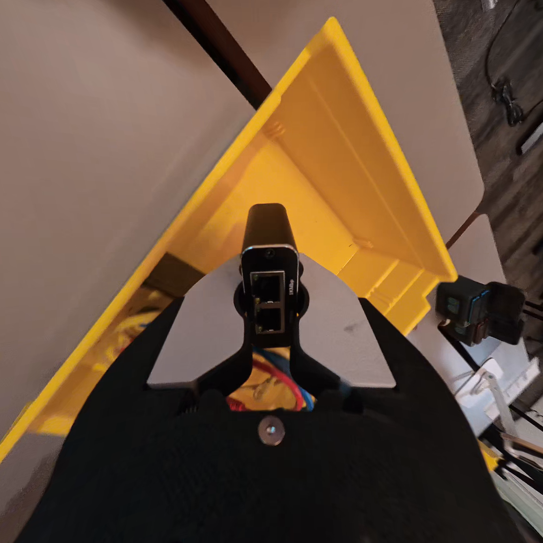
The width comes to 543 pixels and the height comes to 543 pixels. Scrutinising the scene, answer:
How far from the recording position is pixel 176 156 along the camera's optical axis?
174 millimetres

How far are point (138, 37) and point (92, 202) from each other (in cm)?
11.0

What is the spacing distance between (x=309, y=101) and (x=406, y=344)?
0.445ft

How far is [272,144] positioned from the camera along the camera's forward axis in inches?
7.73

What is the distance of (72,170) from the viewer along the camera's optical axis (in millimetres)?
155

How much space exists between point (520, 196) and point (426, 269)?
88.52 inches

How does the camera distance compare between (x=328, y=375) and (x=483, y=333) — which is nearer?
(x=328, y=375)

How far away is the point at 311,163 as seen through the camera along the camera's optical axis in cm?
19.0

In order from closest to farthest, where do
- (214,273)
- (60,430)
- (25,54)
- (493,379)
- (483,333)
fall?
(214,273), (25,54), (60,430), (483,333), (493,379)

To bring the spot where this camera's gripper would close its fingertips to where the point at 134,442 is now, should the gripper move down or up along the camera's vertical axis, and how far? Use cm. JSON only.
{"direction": "down", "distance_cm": 4.5}

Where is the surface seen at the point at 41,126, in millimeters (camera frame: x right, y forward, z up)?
(-142, 141, 90)

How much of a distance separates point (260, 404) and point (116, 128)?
273 millimetres

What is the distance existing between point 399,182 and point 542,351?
181.81 inches

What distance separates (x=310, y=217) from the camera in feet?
0.782

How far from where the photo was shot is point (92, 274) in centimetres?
18.3

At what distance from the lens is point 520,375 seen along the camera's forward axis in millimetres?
871

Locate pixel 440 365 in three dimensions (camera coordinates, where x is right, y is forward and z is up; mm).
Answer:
(404, 545, -225)

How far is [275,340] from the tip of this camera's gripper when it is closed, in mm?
56

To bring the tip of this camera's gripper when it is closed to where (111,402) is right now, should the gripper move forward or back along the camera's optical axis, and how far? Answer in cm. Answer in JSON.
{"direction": "back", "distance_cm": 8.6}

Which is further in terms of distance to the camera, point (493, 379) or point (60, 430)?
point (493, 379)

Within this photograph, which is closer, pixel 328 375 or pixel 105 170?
pixel 328 375

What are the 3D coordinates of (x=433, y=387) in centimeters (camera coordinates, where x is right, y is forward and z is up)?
(4.4, 6.2, -3.2)

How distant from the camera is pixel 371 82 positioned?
21.0 centimetres

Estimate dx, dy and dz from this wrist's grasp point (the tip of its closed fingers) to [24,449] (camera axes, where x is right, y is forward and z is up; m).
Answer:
(-0.236, 0.074, -0.179)

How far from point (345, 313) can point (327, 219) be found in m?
0.179

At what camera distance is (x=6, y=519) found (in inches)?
9.47

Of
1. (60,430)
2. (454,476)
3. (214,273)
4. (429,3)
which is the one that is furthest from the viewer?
(429,3)
